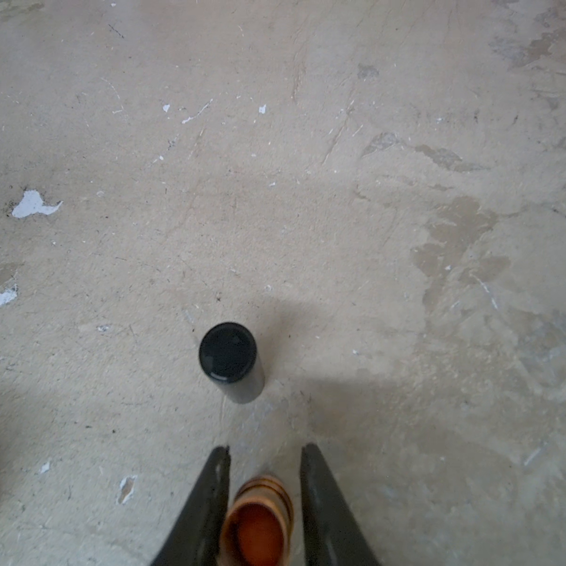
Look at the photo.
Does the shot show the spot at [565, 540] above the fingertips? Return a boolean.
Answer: false
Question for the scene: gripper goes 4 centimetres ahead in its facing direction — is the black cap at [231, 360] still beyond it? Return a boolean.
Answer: false
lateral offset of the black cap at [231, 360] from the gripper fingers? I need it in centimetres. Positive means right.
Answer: -1.1
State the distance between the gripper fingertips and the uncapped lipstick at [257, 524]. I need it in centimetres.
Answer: 1.5
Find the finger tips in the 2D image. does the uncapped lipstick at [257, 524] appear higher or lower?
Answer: lower
